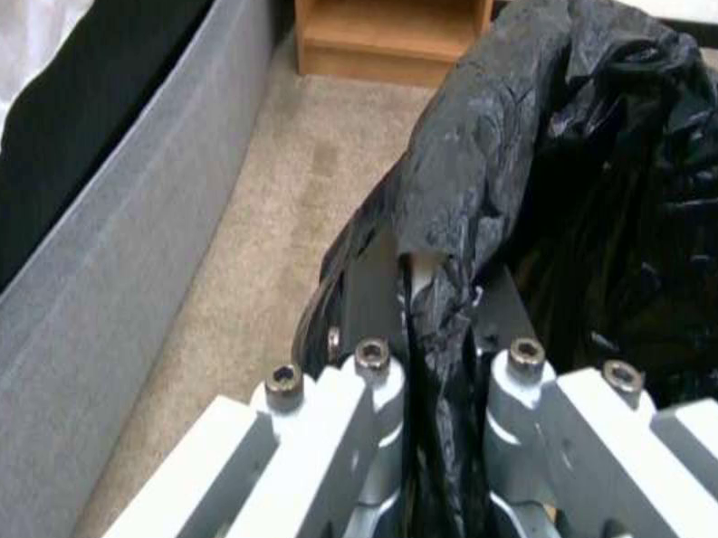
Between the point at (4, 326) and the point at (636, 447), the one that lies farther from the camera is the point at (4, 326).
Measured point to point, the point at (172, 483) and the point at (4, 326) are 392 millimeters apart.
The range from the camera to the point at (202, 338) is 588 millimeters.
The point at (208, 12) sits 696 millimeters from the camera.
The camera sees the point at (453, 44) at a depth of 922 millimeters.
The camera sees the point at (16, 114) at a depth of 369 millimeters.
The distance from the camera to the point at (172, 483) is 71 millimeters.
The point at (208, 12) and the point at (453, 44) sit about 493 millimeters from each other.
